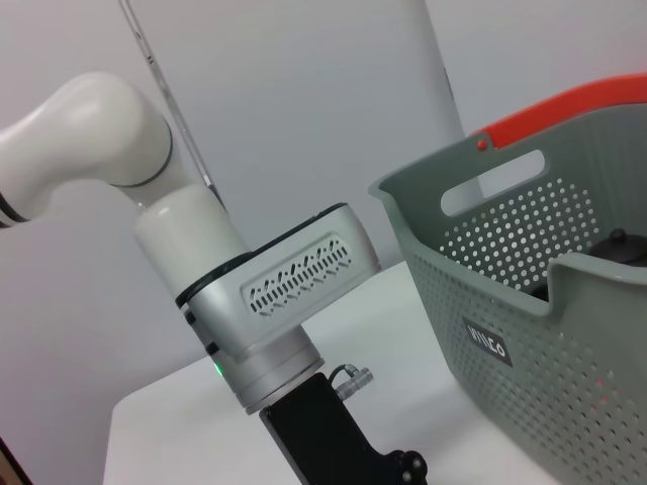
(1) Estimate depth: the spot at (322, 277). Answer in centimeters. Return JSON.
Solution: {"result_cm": 36.0}
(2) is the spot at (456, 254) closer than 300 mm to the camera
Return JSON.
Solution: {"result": false}
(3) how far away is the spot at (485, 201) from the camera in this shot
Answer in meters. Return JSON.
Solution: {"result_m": 0.577}
